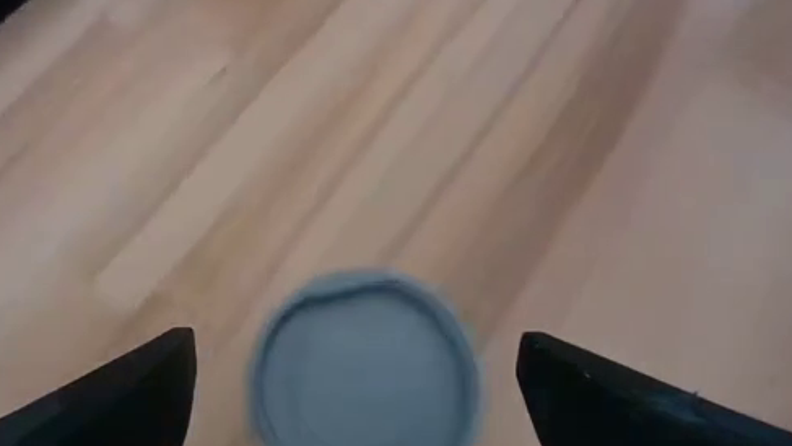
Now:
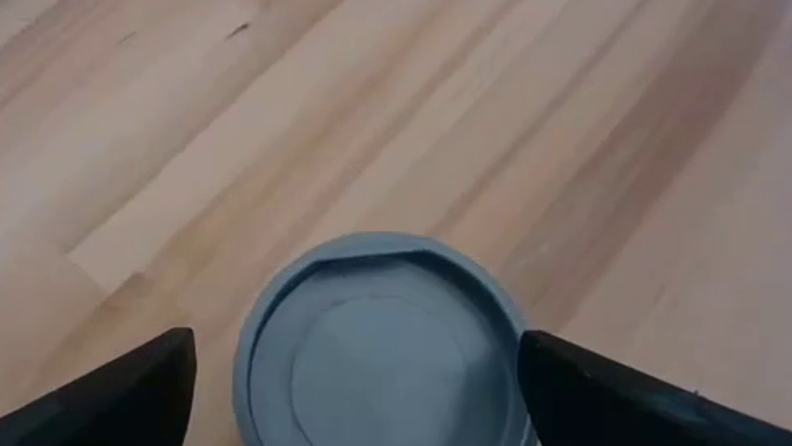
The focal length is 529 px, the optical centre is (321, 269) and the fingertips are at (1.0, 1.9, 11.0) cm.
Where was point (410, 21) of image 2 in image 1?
[366, 55]
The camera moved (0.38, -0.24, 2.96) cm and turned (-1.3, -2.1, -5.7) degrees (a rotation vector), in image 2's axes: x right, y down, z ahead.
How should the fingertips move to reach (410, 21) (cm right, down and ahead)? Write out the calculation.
Match in image 1: (366, 55)
Lens distortion: small
Corrected for the turn = (366, 55) rotated by (1.3, 2.1, 5.7) degrees = (408, 47)
Shift in y = 47 - 21 = 26 px
Pixels from centre = 47 - 269 = -222 px
Depth = (focal length · move down - pixels from centre · move ahead) / shift = (529 · (-0.24) - (-222) · 2.96) / 26 = (-126.96 - (-657.12)) / 26 = 530.16 / 26 = 20.4 cm
Right of the camera = (x - centre x) · depth / focal length = (410 - 321) · 20.4 / 529 = 3.4 cm
Down from the camera = (y - centre y) · depth / focal length = (21 - 269) · 20.4 / 529 = -9.6 cm
Offset = (right, down, depth) - fingertips = (3.4, -9.6, 20.4) - (1.0, 1.9, 11.0) = (2.4, -11.5, 9.4) cm
Between the fingers? no
